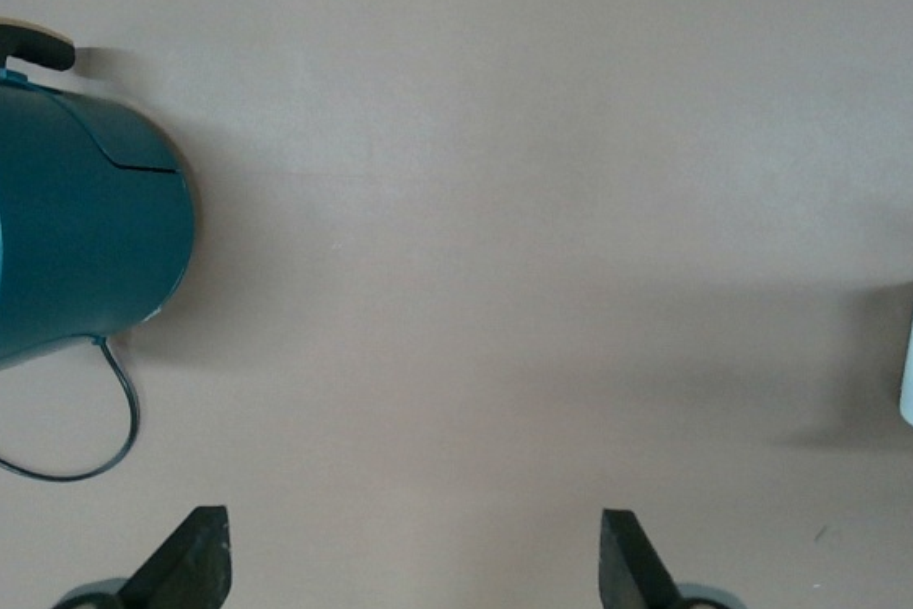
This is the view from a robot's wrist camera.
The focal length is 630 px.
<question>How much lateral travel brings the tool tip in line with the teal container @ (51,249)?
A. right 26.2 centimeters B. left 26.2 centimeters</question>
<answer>B. left 26.2 centimeters</answer>
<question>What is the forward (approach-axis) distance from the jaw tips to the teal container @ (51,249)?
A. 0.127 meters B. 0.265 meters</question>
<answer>B. 0.265 meters</answer>
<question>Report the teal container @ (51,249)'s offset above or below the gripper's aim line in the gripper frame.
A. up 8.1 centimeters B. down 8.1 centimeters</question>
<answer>A. up 8.1 centimeters</answer>
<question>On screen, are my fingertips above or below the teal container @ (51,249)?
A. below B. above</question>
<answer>A. below</answer>
